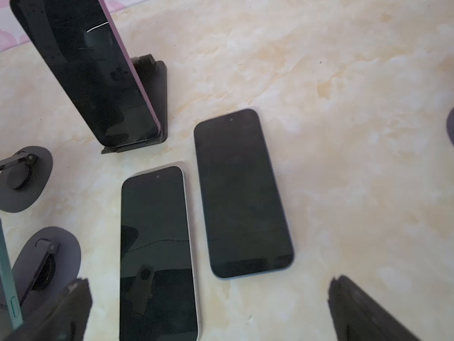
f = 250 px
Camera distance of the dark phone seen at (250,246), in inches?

8.3 inches

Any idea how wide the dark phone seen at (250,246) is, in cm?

7.0 centimeters

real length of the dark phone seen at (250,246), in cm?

14.5 centimeters

